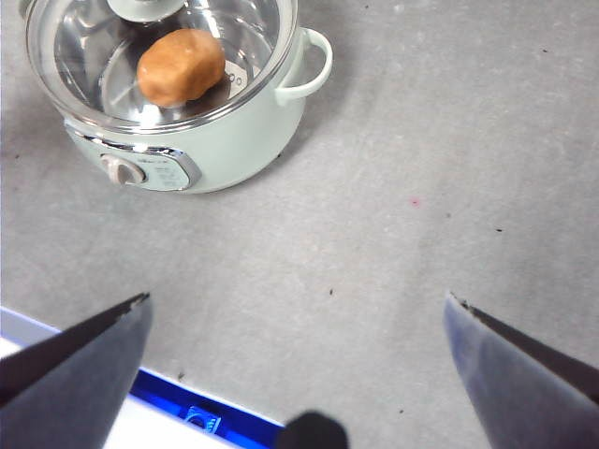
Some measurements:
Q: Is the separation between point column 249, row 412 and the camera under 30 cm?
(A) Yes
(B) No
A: (B) No
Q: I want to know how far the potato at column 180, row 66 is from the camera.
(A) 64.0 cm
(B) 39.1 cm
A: (B) 39.1 cm
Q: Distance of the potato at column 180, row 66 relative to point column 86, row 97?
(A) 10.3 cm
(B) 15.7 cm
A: (A) 10.3 cm
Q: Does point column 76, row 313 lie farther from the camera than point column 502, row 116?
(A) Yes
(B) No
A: (B) No
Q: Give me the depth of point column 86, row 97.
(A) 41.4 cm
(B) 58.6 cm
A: (A) 41.4 cm
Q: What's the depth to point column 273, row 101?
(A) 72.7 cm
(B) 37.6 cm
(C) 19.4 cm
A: (B) 37.6 cm
